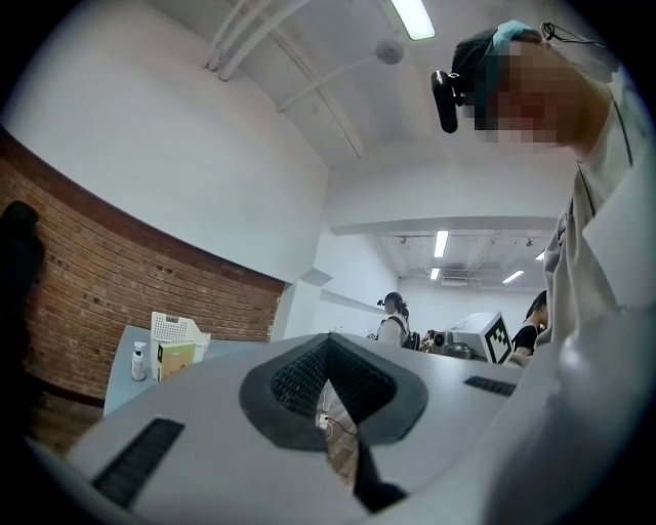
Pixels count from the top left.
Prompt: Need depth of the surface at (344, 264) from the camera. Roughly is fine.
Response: 99 inches.

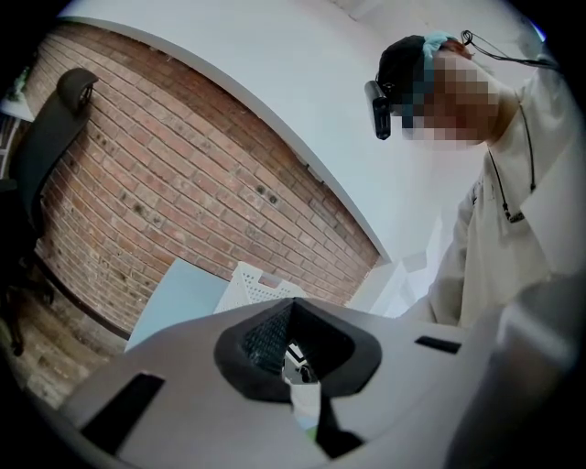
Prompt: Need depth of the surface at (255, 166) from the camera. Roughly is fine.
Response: 22 inches.

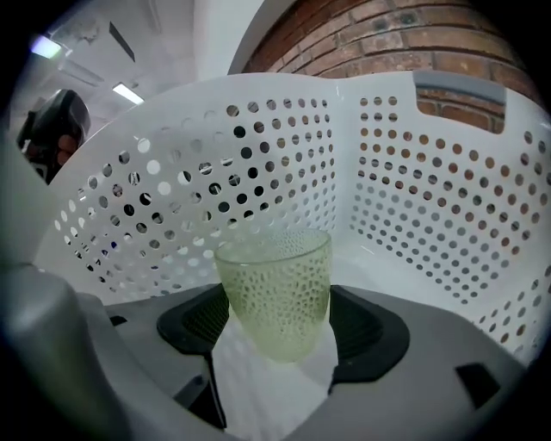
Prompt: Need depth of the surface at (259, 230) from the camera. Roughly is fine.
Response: 5 inches.

